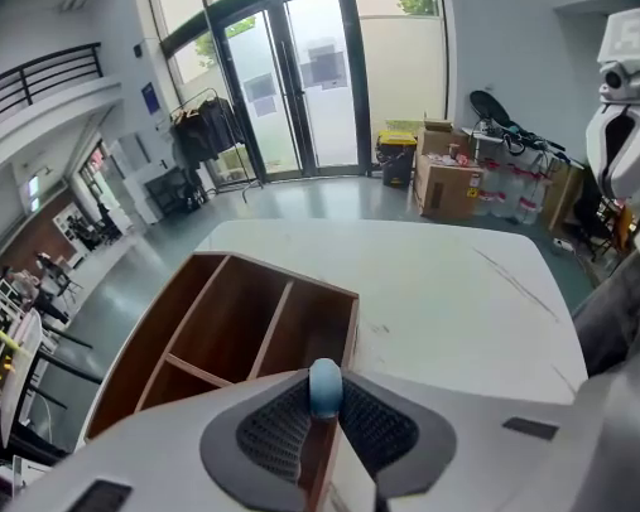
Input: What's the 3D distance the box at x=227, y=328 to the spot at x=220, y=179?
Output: About 365 cm
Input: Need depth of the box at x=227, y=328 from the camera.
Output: About 15 cm
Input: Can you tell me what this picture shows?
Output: A gripper holds a small bluish object above a white table with a brown divided wooden box, in a bright room with glass doors and various items along the far wall.
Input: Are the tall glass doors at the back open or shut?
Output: The glass doors are shut.
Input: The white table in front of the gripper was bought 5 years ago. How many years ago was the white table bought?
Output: The white table was bought 5 years ago.
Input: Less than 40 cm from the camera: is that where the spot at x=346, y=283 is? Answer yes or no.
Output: Yes
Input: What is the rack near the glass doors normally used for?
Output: It is normally used for hanging up clothes.
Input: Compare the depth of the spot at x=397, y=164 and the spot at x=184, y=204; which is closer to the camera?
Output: The spot at x=397, y=164
